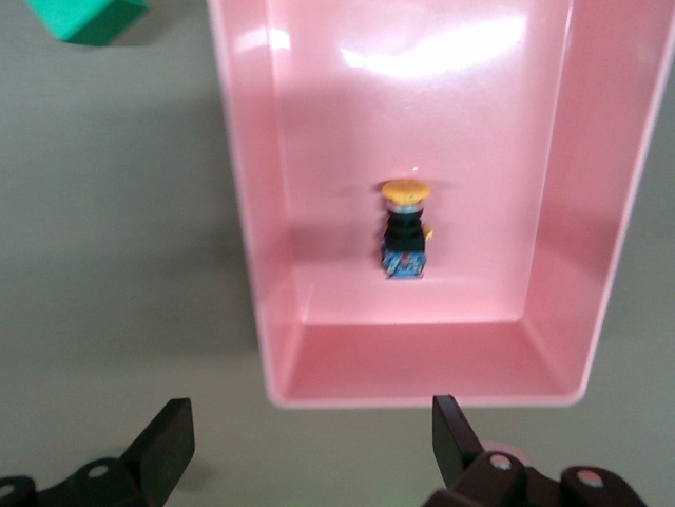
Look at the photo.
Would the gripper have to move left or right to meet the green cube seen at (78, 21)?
Left, that's it.
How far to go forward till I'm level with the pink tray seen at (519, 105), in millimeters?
About 172 mm, forward only.
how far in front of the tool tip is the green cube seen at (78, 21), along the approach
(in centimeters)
Still 12.6 cm.
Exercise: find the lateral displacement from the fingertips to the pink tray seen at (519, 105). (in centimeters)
Best guess: 15.3 cm to the right.
